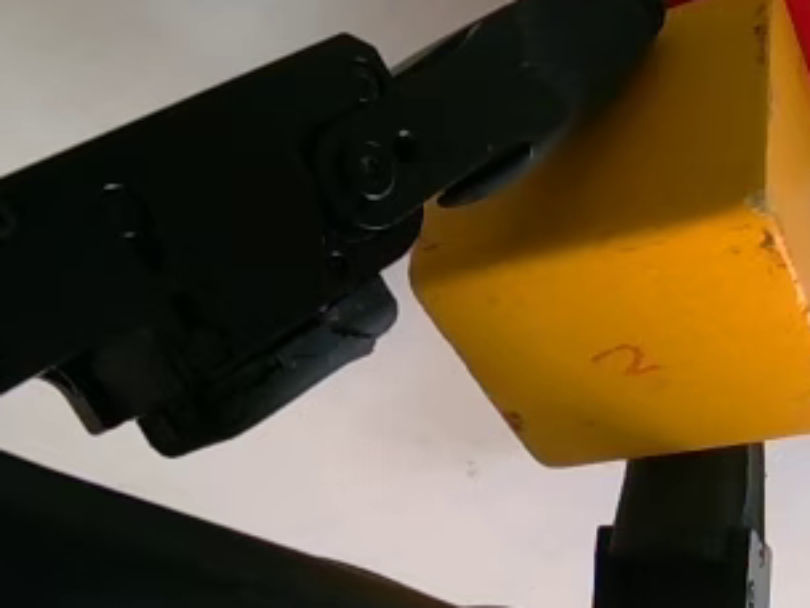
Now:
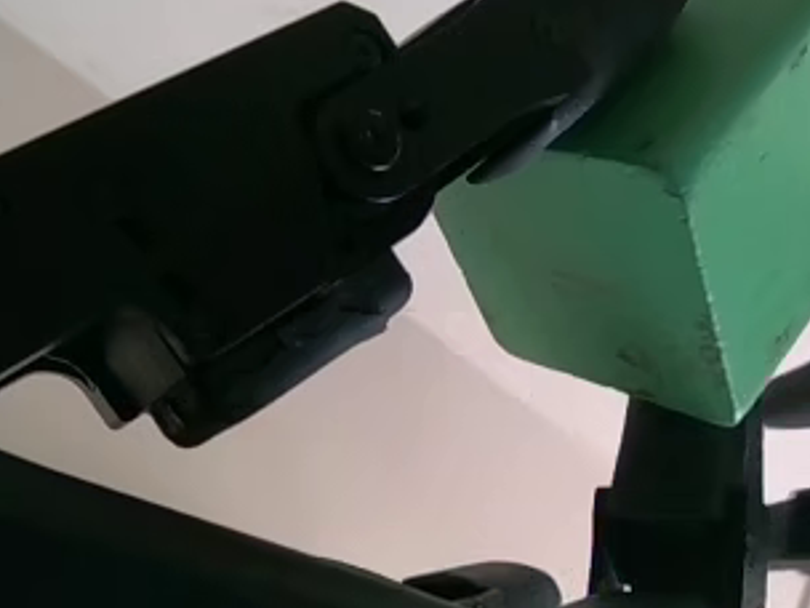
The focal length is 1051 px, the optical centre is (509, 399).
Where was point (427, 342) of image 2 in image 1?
out of view
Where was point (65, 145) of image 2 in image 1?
on the gripper
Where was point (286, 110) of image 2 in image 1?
on the gripper
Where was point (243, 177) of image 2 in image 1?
on the gripper
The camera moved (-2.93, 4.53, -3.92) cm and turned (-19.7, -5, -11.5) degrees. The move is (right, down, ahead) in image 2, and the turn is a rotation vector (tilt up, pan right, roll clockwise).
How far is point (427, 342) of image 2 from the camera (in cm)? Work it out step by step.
In image 1: out of view, so can't triangulate
Depth by eye ≈ 85.6 cm
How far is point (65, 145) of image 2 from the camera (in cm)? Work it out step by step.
In image 1: it moves with the camera, so can't triangulate
Depth by eye ≈ 7.7 cm
